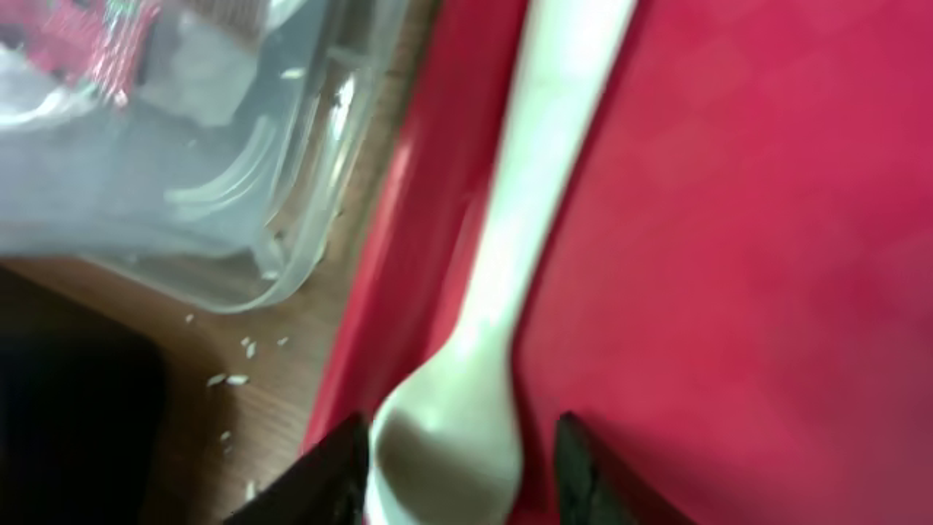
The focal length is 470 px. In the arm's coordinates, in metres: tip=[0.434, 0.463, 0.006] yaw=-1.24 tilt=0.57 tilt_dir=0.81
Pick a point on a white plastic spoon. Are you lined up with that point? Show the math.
White plastic spoon: at (445, 439)
Spot straight below the gripper: (463, 432)
Error right in the picture ≈ -0.004 m
Error up in the picture ≈ -0.002 m
Picture right, in the arm's axes = (cos(yaw), sin(yaw)) = (cos(-1.24), sin(-1.24)) = (0.325, -0.946)
Picture up, in the arm's axes = (-sin(yaw), cos(yaw)) = (0.946, 0.325)
Move = error right · picture right + error up · picture up = -0.004 · (0.325, -0.946) + (-0.002) · (0.946, 0.325) = (-0.003, 0.003) m
Target = tip + move = (0.434, 0.463) + (-0.003, 0.003) = (0.431, 0.466) m
Distance to move = √((-0.003)² + 0.003²) = 0.004 m
Lined up (within 0.02 m)? 0.004 < 0.02, so yes
